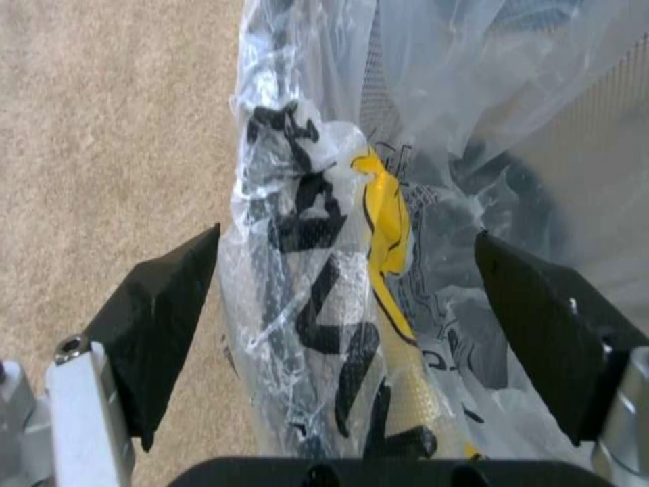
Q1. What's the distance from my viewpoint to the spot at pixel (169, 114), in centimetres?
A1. 36.5 centimetres.

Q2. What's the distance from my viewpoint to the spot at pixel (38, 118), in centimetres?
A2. 38.5 centimetres.

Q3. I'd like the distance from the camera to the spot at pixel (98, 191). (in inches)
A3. 14.3 inches.

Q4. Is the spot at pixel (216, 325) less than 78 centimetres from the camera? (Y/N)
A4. Y.

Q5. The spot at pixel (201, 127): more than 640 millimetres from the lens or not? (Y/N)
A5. N.

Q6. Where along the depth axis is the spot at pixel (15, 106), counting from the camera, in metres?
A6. 0.391 metres.

